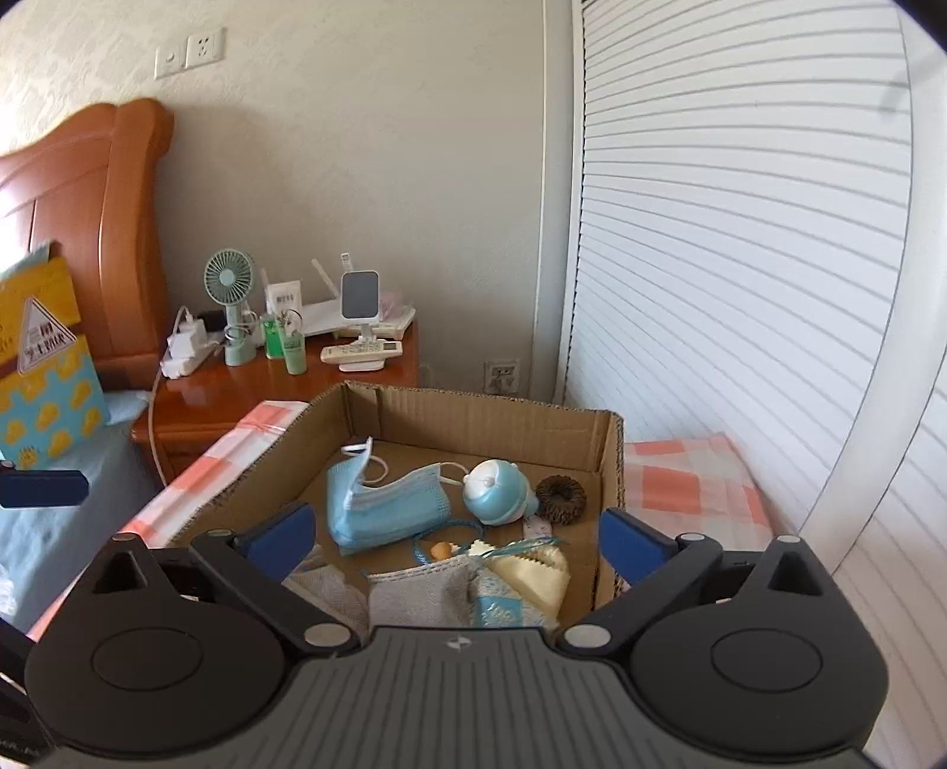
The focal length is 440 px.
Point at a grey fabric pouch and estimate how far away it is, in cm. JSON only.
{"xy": [422, 596], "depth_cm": 22.9}
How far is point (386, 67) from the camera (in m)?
0.673
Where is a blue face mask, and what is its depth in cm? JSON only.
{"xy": [366, 516], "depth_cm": 27.2}
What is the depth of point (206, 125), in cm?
66.5
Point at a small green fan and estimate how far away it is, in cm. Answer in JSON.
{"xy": [228, 273], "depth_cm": 67.4}
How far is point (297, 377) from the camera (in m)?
0.681
